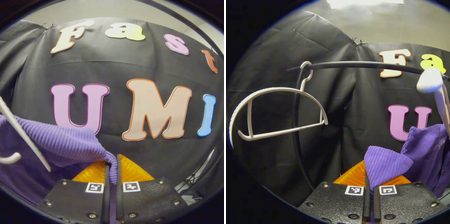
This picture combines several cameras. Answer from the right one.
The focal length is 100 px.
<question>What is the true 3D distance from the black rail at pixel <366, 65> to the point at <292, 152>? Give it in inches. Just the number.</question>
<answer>19.9</answer>
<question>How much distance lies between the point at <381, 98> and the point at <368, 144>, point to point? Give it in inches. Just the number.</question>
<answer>14.6</answer>
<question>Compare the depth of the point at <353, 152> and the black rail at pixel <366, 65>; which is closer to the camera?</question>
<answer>black rail at pixel <366, 65></answer>
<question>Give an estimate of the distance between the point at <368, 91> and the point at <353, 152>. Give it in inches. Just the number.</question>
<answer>20.7</answer>
